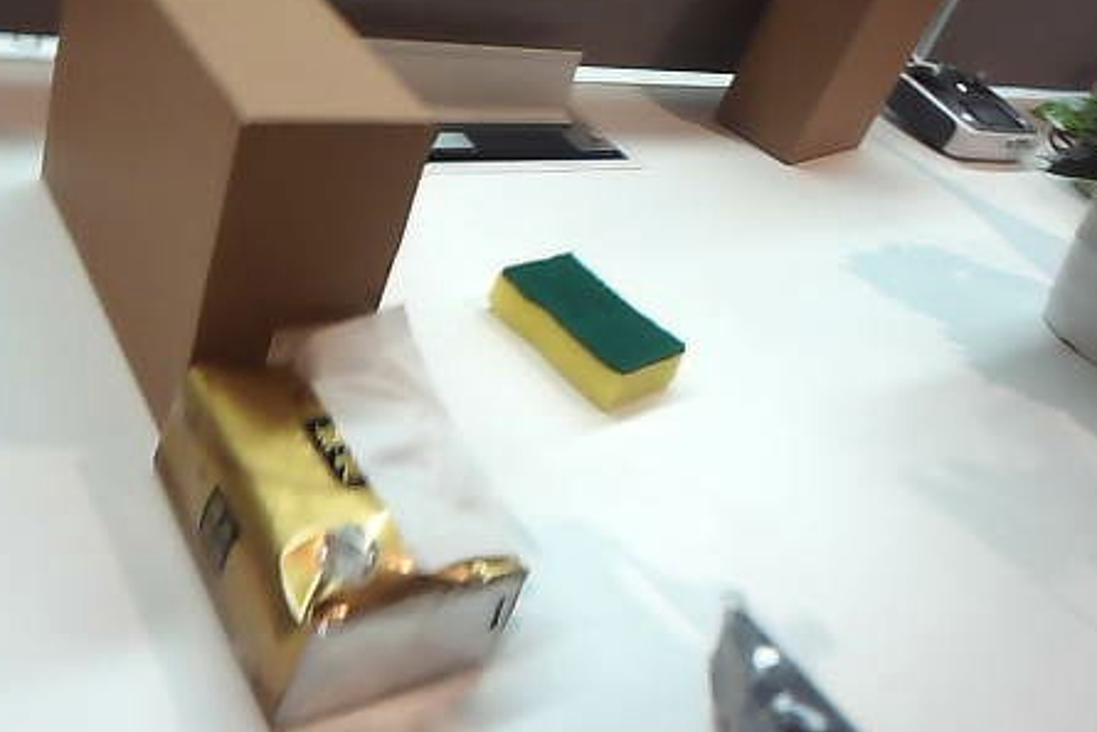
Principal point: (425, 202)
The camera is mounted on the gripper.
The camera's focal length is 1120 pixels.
[request] in camera coordinates (x right, y down, z forward), what is the position of the tissue pack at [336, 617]? use inches.
[reply] (-1.2, 5.7, 15.3)
[request] Using a camera-centered coordinate system with x right, y down, z forward, where is the sponge, in inches?
[reply] (3.8, 3.1, 25.7)
